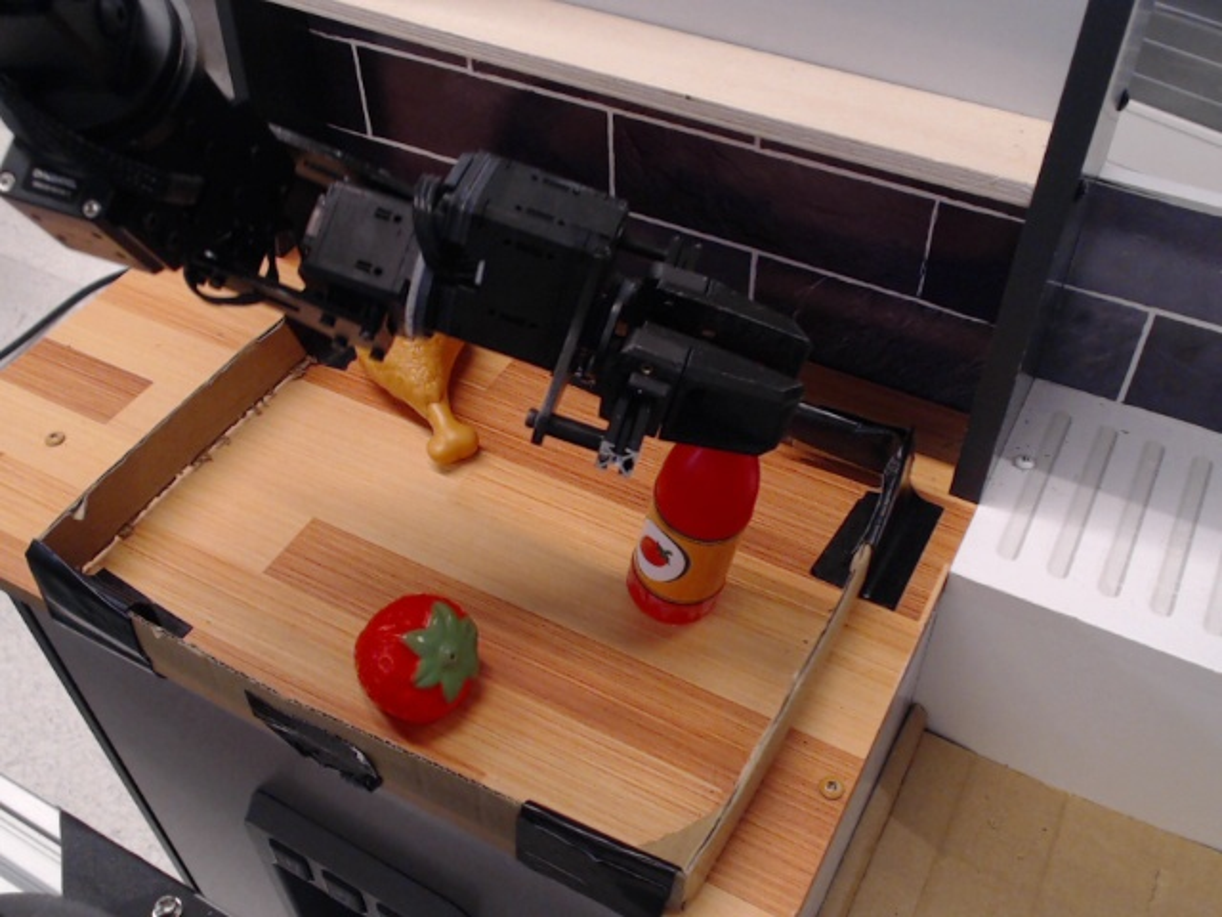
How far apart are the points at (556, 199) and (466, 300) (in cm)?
3.7
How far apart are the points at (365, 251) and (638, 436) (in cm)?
9.4
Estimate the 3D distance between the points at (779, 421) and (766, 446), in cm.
0.9
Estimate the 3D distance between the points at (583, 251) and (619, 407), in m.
0.04
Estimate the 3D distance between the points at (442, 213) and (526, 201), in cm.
2.2
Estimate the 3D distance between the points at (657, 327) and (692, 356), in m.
0.01
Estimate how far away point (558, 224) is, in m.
0.30
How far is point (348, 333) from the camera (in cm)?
34.5
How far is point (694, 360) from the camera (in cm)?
31.0
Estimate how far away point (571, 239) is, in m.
0.30
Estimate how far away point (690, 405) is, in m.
0.33
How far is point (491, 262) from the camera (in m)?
0.31
